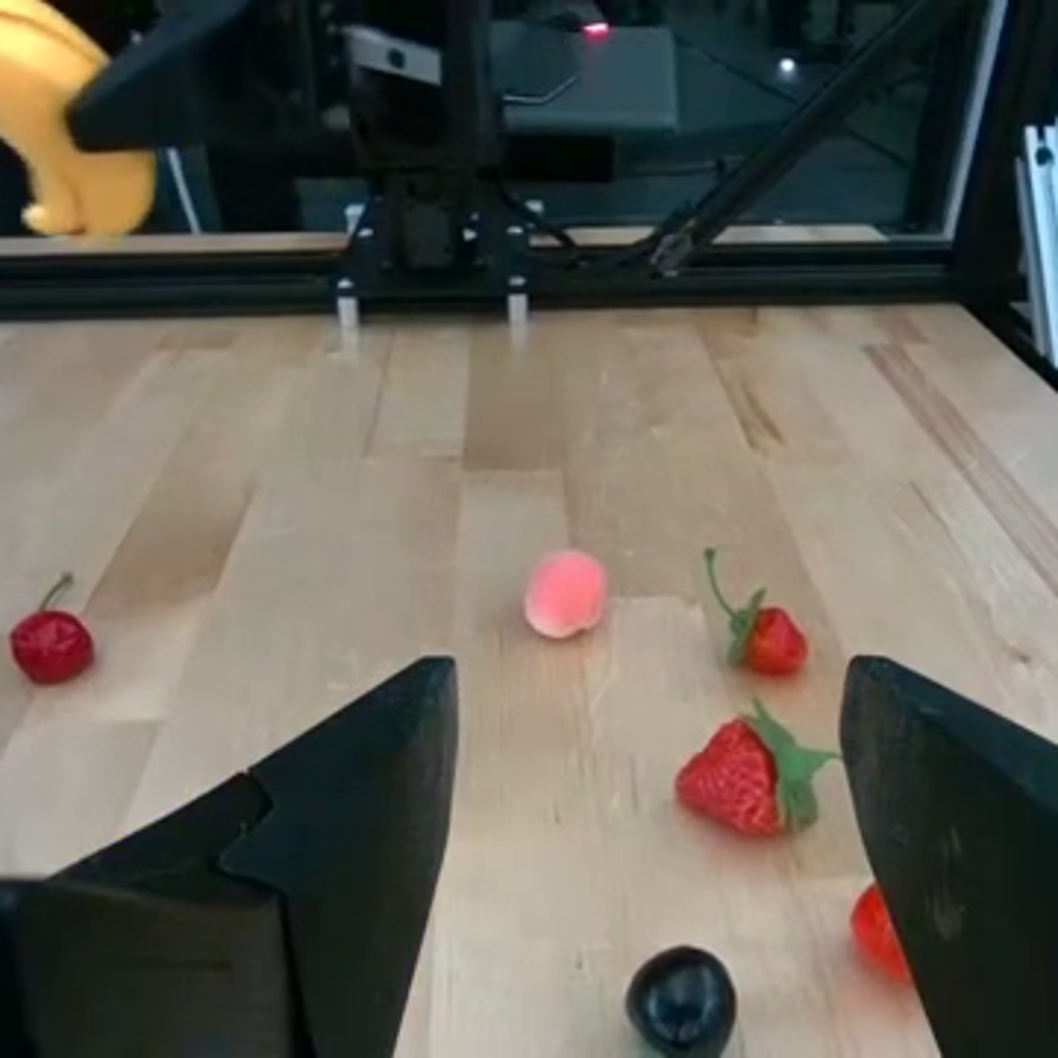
Input: If you flipped this picture across its horizontal axis, on which side of the pink ball would the strawberry at x=747, y=777 be: right or left?
A. right
B. left
Output: A
Input: Suppose the image is mirrored top-to-bottom; is the pink ball then positioned higher in it than the strawberry at x=747, y=777?
A. yes
B. no
Output: B
Input: Sweeping your eyes right to left across the picture, which one do you see second, the strawberry at x=747, y=777 or the pink ball?
A. the strawberry
B. the pink ball
Output: B
